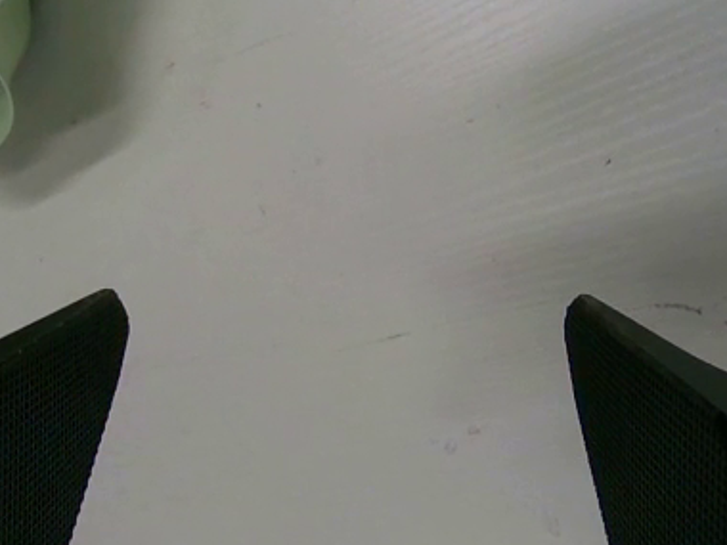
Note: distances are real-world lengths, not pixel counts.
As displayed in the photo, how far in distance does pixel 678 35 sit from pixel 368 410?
200 millimetres

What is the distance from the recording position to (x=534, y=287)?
0.283 metres

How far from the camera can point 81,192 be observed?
362mm

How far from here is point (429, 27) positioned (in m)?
0.261

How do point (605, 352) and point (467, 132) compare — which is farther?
point (467, 132)

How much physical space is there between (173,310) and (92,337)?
23.7cm

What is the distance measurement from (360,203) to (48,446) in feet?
0.646

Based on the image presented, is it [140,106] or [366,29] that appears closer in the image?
[366,29]

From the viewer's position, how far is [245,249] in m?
0.333

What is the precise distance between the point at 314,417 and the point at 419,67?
171 mm

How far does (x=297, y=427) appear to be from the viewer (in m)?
0.361

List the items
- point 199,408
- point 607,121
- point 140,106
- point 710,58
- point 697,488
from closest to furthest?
point 697,488 < point 710,58 < point 607,121 < point 140,106 < point 199,408

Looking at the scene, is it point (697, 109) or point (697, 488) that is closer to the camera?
point (697, 488)

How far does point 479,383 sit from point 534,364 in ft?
0.085

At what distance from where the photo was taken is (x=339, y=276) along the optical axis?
0.318 metres

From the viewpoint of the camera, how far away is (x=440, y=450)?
332 millimetres

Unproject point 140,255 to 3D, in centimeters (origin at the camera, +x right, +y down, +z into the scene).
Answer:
(-10.7, -0.9, 36.1)

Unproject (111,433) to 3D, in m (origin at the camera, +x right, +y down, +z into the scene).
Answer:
(-0.138, 0.088, 0.420)

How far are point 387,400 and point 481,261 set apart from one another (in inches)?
3.26

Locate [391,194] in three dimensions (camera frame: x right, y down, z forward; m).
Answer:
(0.011, -0.031, 0.293)

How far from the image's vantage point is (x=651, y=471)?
0.105 m

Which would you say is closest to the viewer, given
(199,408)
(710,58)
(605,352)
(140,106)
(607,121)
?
(605,352)

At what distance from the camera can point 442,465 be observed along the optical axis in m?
0.334
